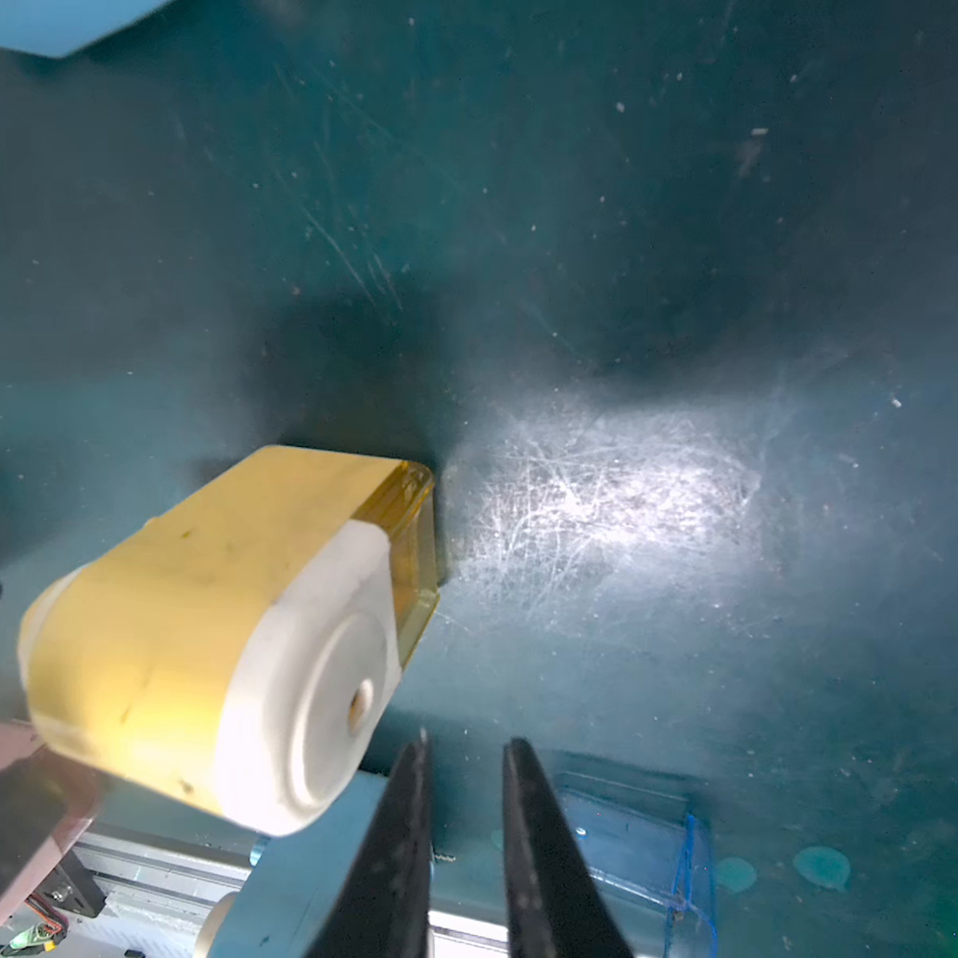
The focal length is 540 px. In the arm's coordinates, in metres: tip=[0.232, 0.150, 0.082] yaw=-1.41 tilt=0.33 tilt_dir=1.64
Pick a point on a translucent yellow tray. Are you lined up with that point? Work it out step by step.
Translucent yellow tray: pixel (415, 548)
Where the gripper would land: (531, 550)
Gap right in the picture ≈ -0.028 m
Gap up in the picture ≈ 0.009 m
Picture right, in the arm's axes = (cos(yaw), sin(yaw)) = (cos(-1.41), sin(-1.41)) = (0.160, -0.987)
Picture up, in the arm's axes = (-sin(yaw), cos(yaw)) = (0.987, 0.160)
Move = gap right * picture right + gap up * picture up = -0.028 * (0.160, -0.987) + 0.009 * (0.987, 0.160) = (0.004, 0.029) m
Goal = tip + move = (0.232, 0.150) + (0.004, 0.029) = (0.236, 0.179) m
Distance to move = sqrt(0.004^2 + 0.029^2) = 0.029 m
Lined up (within 0.02 m)? 0.029 >= 0.02, so no
